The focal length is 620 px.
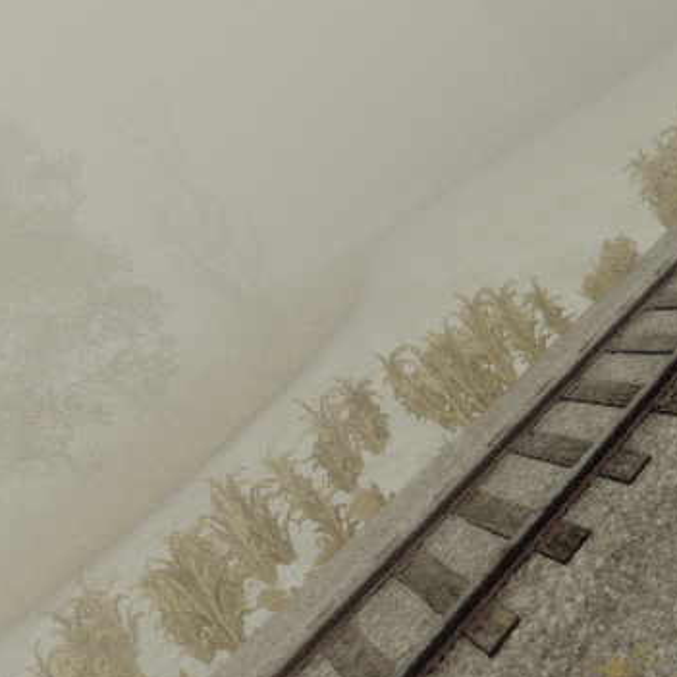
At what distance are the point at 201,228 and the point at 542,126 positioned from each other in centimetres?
2838

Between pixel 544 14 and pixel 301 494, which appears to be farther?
pixel 544 14

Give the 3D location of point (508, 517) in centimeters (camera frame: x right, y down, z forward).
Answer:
(180, 185, 649)

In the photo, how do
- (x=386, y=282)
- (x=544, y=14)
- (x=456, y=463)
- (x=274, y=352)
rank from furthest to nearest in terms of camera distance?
(x=544, y=14)
(x=386, y=282)
(x=274, y=352)
(x=456, y=463)

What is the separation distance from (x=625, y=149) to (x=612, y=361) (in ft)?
60.5

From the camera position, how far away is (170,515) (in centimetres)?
1778

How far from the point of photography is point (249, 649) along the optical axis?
8.17m

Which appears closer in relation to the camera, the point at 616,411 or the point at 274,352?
the point at 616,411

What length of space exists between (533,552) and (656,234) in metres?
10.0

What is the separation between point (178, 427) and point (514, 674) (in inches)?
858

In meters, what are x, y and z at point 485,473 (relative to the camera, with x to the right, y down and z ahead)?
(1.80, 1.60, 7.45)

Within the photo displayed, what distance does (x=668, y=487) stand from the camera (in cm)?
544

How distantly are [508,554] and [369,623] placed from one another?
1.80 m

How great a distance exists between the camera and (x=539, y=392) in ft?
27.2

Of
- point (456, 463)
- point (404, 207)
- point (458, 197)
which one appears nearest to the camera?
point (456, 463)

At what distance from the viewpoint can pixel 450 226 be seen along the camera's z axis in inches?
1260

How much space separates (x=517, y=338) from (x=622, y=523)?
18.6ft

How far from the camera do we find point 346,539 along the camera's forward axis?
9.73 m

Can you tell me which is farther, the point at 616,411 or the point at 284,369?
the point at 284,369

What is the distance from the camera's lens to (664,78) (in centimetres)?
3188
